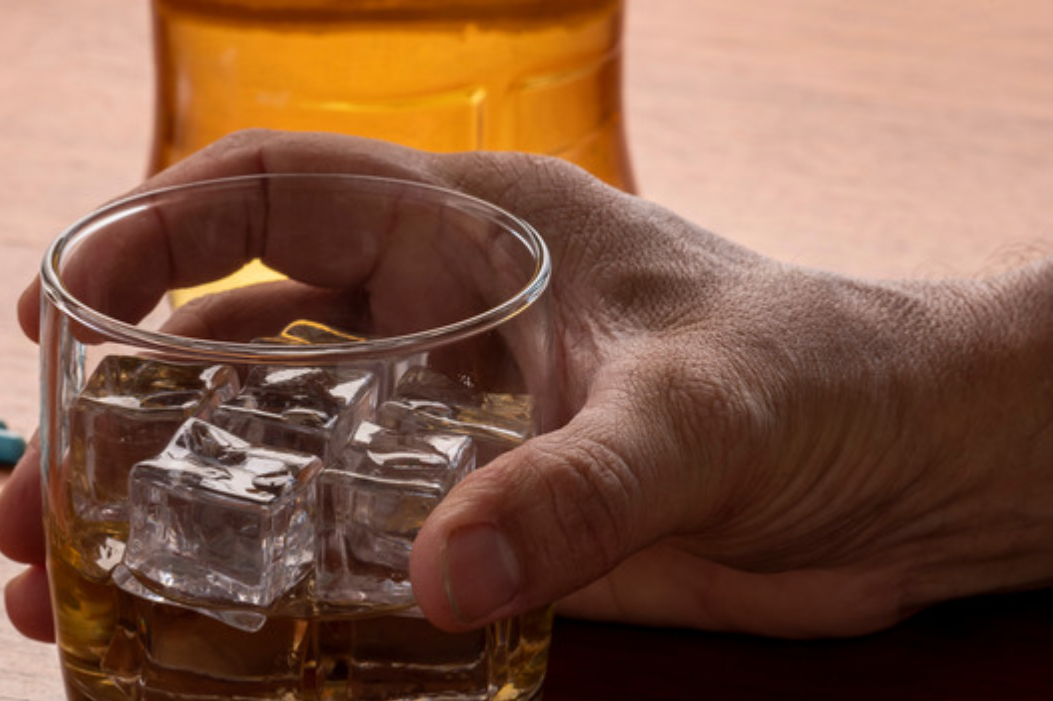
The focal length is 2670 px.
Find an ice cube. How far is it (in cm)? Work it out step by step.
Location: (222, 520)
Edges: (128, 518), (312, 520)
Size in the image = √((312 - 128)² + (520 - 518)²) = 184 px
Actual size ≈ 2.8 cm
Distance from the camera = focal length · actual size / size in the image = 2670 · 2.8 / 184 = 40.6 cm
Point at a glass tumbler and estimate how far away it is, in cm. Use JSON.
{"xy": [286, 486], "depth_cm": 41.0}
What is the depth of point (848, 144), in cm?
75.1
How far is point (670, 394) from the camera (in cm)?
45.1
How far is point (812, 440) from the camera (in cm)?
48.0
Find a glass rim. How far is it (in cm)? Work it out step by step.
Location: (288, 352)
Edges: (44, 284), (548, 276)
Size in the image = √((548 - 44)² + (284 - 276)²) = 504 px
Actual size ≈ 7.9 cm
Distance from the camera = focal length · actual size / size in the image = 2670 · 7.9 / 504 = 41.9 cm
